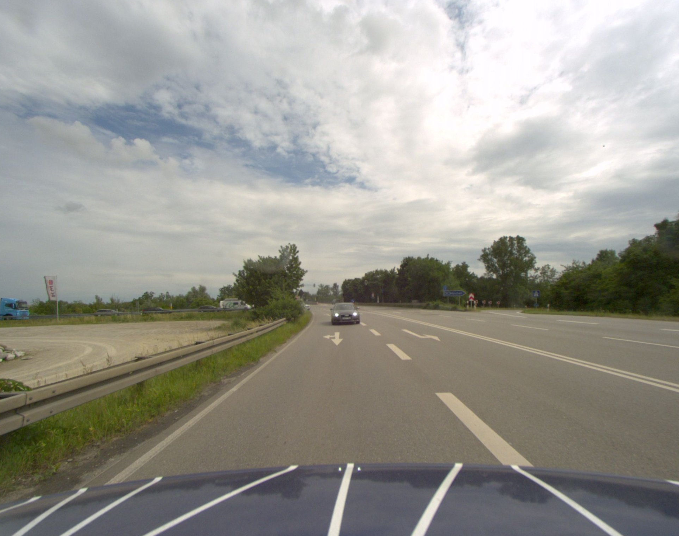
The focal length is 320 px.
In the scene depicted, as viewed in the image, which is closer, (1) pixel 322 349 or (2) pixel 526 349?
(2) pixel 526 349

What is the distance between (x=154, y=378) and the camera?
4816 millimetres

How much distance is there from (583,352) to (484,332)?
5.65 metres

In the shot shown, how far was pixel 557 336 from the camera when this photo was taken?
1135 centimetres

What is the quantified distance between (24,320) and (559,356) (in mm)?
75537

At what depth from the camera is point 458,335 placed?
13062mm

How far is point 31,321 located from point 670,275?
85832mm

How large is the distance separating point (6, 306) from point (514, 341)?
255 ft

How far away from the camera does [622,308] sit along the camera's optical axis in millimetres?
29851

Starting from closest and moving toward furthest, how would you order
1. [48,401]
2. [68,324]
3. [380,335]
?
[48,401]
[380,335]
[68,324]

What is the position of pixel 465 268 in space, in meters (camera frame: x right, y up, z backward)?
(31.25, -0.32, -78.35)

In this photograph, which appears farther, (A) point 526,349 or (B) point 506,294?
(B) point 506,294

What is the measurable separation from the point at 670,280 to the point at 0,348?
50.9m

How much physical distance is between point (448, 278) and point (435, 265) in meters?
2.81

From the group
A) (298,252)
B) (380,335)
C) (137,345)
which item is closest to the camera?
(380,335)

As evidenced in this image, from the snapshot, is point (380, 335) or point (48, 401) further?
point (380, 335)

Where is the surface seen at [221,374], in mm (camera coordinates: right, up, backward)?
(-2597, -2359, -6961)

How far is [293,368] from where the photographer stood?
791cm

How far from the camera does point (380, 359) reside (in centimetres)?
862

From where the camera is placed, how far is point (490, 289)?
253ft

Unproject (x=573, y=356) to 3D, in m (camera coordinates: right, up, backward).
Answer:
(6.08, -2.28, -7.87)

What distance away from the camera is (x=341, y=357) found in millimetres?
9192

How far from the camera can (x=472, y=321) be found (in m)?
19.6
